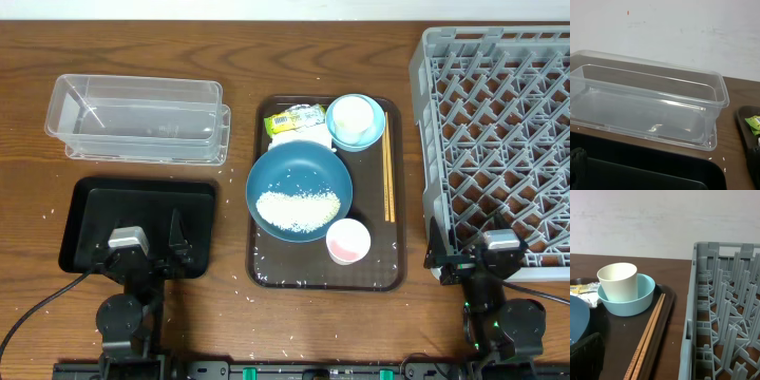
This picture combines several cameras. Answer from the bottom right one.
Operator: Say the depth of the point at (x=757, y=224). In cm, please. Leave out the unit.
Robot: 50.8
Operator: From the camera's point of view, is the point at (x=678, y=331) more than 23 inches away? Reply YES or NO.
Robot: NO
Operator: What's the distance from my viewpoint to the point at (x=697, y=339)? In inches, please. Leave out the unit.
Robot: 11.4
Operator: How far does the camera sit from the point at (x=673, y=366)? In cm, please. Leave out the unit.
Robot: 26.0
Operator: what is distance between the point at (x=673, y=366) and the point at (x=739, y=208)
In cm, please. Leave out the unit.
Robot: 48.3
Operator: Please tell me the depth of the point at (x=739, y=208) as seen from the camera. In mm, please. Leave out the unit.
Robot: 499
